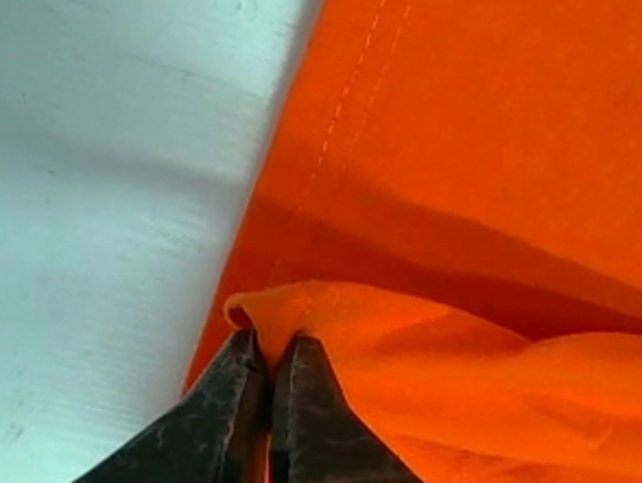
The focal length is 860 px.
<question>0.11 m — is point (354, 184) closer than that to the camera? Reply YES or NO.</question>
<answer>NO.</answer>
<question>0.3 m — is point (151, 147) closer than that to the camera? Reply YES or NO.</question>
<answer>YES.</answer>
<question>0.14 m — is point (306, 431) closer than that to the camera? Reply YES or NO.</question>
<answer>YES.</answer>
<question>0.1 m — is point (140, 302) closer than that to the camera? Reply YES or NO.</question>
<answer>NO.</answer>
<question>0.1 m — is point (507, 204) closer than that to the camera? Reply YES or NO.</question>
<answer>NO.</answer>
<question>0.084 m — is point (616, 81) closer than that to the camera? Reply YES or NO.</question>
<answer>NO.</answer>
